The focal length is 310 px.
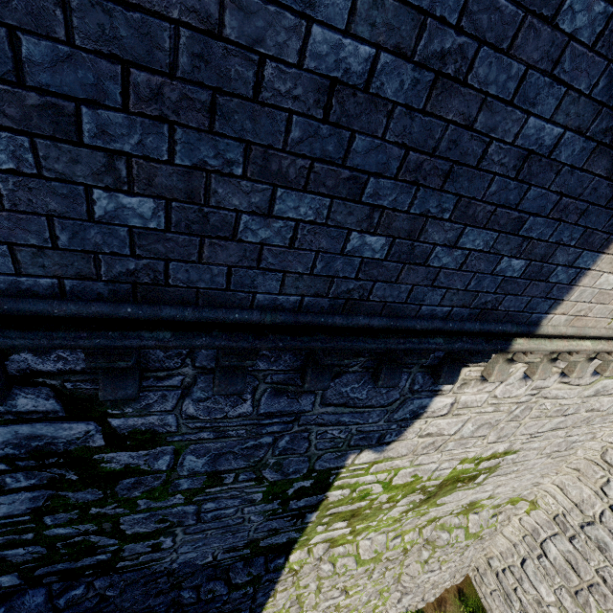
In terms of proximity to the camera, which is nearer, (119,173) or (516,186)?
(119,173)

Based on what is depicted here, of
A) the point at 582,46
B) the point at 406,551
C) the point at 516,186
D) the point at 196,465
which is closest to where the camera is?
the point at 582,46

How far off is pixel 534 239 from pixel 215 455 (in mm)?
4395

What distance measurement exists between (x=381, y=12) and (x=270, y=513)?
6986mm

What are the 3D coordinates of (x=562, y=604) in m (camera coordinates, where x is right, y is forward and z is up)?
(8.37, 10.01, -9.74)

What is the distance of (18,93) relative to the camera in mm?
1286

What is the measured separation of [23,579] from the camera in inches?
189

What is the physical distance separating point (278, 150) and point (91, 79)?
0.86 m

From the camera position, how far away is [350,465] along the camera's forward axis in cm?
549

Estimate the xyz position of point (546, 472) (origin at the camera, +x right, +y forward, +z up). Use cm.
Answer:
(760, 971, -527)

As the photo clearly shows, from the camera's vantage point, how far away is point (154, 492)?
432 cm

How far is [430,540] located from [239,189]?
12213 millimetres

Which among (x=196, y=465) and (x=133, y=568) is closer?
(x=196, y=465)

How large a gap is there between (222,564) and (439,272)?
7914 mm

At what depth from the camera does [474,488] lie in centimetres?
855

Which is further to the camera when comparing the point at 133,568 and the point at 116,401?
the point at 133,568

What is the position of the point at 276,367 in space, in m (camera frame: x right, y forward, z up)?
(-0.34, 3.45, -0.68)

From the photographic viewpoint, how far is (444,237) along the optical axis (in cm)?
235

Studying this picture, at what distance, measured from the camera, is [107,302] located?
192cm

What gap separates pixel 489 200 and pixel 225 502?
220 inches

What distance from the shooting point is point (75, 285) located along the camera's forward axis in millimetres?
1821

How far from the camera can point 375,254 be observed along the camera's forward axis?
227 centimetres

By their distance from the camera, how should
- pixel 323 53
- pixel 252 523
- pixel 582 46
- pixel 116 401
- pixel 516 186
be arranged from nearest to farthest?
pixel 323 53 < pixel 582 46 < pixel 516 186 < pixel 116 401 < pixel 252 523
